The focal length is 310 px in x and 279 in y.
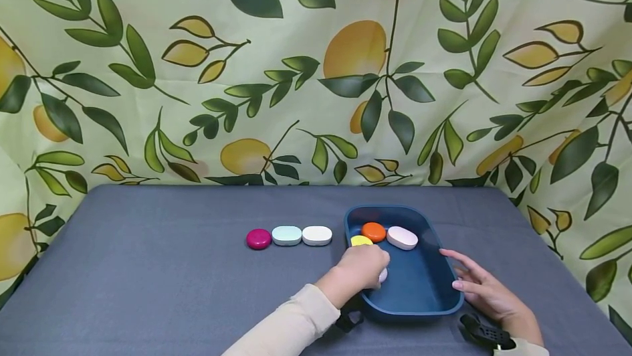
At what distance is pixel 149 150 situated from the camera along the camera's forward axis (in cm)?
63.2

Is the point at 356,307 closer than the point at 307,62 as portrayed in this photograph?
Yes

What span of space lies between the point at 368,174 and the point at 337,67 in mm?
308

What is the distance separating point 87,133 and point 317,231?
524 millimetres

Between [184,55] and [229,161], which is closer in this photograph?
[184,55]

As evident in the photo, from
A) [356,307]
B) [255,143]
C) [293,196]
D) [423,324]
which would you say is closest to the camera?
[356,307]

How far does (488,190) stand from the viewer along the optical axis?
2.609 feet

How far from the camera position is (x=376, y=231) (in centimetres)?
63.5

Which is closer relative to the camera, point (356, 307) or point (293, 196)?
point (356, 307)

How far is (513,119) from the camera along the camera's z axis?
2.074 ft

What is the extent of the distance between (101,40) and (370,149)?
55.0 centimetres

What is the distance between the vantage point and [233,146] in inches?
25.35

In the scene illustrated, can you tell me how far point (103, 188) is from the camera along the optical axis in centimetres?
69.8

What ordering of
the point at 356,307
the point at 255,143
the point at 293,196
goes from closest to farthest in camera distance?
the point at 356,307, the point at 255,143, the point at 293,196

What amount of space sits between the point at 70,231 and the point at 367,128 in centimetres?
64.9

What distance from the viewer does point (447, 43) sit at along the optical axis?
0.552 m

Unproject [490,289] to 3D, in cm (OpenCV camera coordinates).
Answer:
(26.2, 18.6, 47.7)

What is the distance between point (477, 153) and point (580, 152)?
165 mm

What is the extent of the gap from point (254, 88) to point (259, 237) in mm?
307

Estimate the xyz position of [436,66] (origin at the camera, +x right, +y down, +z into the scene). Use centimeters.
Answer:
(21.1, -21.9, 57.6)

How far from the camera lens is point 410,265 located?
0.587 meters

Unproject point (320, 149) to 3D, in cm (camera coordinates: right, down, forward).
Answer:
(0.9, -6.7, 67.0)

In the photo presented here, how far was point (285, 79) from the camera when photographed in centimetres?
52.7
